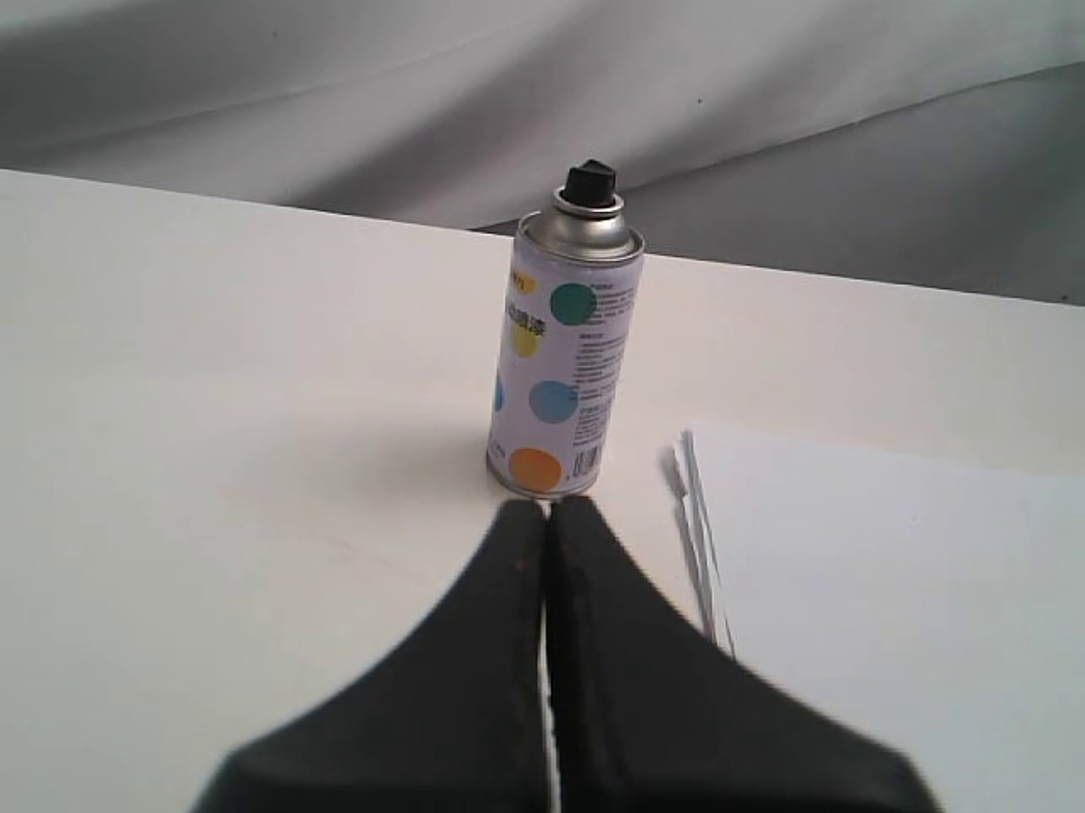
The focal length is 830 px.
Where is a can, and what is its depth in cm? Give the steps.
Position in the image: (563, 363)
Endpoints: (505, 317), (626, 341)
Size in the image = √((626 − 505)² + (341 − 317)²) = 123 px
True size ≈ 5.7 cm
Depth = focal length × true size / size in the image = 830 × 5.7 / 123 = 38.5 cm
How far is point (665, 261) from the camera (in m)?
0.691
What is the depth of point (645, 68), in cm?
87.0
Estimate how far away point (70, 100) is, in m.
0.871
